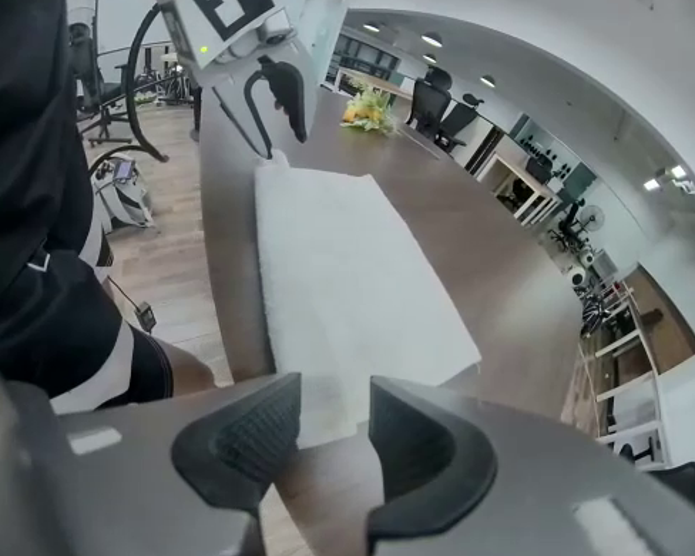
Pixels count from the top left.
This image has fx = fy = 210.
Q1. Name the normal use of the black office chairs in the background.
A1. Sitting at a desk.

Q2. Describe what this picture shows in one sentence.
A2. A wide-angle view from a gripper shows a white cloth spread on a brown table in an office-like room, with a second gripper at the far end, a person in dark clothes on the left, and chairs and desks in the background.

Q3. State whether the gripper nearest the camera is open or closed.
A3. The gripper is open.

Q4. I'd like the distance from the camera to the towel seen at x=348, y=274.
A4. 20.3cm

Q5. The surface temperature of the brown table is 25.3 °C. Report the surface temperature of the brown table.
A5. The surface temperature of the brown table is 25.3 °C.

